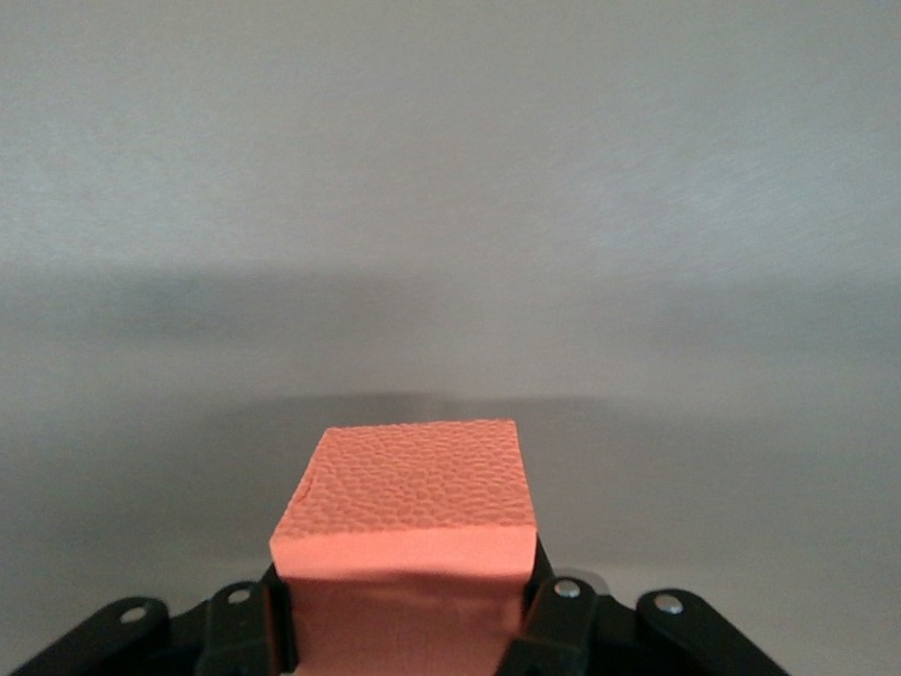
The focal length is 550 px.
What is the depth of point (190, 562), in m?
0.246
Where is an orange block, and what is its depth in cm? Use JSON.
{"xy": [404, 538], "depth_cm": 11.9}
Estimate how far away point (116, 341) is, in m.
0.232
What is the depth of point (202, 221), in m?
0.224
